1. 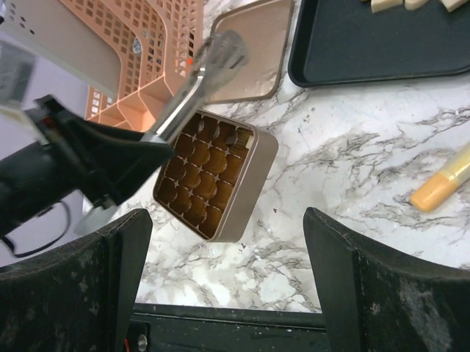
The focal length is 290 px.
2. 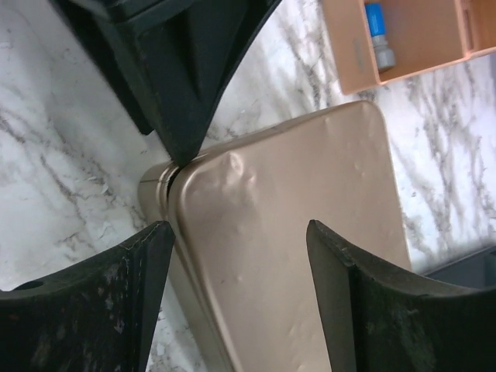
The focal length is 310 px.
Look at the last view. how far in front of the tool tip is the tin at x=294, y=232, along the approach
0.020 m more.

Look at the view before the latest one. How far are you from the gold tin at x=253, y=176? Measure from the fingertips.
Distance is 0.277 m.

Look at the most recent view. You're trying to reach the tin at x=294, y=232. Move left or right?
Pretty sure it's right.

